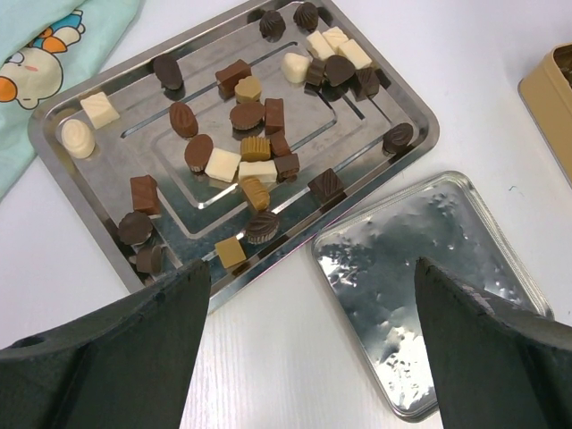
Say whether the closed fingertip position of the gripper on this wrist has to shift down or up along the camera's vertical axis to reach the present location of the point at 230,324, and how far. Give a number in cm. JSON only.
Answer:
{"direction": "down", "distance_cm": 7.8}

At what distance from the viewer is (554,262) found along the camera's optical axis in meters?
0.375

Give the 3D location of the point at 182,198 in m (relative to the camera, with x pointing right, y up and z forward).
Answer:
(-0.096, 0.015, 0.372)

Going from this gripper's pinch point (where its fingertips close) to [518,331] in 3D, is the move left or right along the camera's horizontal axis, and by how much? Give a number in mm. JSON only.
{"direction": "right", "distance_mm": 37}

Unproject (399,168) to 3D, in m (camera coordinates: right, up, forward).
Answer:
(0.116, 0.047, 0.387)

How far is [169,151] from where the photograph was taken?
385 mm

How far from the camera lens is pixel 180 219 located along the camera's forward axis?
366mm

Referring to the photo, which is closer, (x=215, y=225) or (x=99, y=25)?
(x=215, y=225)

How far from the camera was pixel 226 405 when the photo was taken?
0.323 meters

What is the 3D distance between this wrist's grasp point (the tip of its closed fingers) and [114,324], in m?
0.079

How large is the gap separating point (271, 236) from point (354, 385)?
0.151 meters

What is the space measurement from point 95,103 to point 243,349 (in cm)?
27.1

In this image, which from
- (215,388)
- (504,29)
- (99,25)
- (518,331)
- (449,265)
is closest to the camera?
(518,331)

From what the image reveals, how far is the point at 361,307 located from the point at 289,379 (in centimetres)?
8.9

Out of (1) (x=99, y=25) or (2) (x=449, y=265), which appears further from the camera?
(1) (x=99, y=25)

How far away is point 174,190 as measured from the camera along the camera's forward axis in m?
0.374

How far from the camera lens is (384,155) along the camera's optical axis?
15.68 inches

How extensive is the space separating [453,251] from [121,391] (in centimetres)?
35.0

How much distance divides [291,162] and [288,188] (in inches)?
1.03

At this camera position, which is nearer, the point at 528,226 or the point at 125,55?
the point at 528,226

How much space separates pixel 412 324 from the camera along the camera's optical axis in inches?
13.62

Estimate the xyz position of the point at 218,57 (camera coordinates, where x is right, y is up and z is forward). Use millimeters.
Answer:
(-72, 169, 423)

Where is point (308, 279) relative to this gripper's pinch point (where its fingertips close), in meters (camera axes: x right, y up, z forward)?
(0.012, -0.041, 0.208)

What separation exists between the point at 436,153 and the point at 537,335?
0.365 metres

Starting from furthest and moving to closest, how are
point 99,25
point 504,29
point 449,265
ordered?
point 504,29, point 99,25, point 449,265

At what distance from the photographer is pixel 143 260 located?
0.341 m

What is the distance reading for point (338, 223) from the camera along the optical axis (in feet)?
1.217
